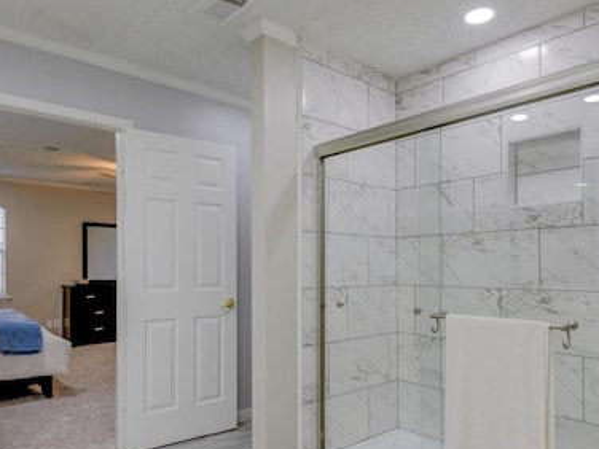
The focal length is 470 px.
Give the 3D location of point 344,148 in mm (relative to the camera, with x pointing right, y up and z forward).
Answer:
(253, 417, 2690)

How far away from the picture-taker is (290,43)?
281 cm

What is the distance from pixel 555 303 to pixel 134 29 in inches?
103

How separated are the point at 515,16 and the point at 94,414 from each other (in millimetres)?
4028

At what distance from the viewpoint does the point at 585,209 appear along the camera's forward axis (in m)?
2.22

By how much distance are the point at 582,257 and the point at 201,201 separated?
2.37 meters

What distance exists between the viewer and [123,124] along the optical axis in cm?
311

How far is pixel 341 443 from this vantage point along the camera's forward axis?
270cm

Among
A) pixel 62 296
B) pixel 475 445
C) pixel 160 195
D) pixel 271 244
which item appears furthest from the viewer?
pixel 62 296

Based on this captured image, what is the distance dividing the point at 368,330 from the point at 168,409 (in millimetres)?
1475

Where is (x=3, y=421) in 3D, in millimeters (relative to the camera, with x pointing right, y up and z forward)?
(-2322, -1548, 3522)

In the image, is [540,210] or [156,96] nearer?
[540,210]

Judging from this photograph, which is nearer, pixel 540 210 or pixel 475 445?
pixel 475 445

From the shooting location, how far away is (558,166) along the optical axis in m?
2.36

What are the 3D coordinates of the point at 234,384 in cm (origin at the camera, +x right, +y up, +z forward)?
(-49, -121, 342)

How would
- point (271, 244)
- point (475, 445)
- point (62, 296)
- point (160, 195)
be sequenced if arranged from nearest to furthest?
point (475, 445) < point (271, 244) < point (160, 195) < point (62, 296)

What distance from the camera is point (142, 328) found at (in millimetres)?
3023

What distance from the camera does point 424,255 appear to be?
96.5 inches

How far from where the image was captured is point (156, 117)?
10.9 ft

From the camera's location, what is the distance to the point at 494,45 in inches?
114

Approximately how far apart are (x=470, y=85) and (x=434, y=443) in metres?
2.12

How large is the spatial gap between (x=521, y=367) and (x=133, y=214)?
2.41m

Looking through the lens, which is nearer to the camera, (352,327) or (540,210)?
(540,210)
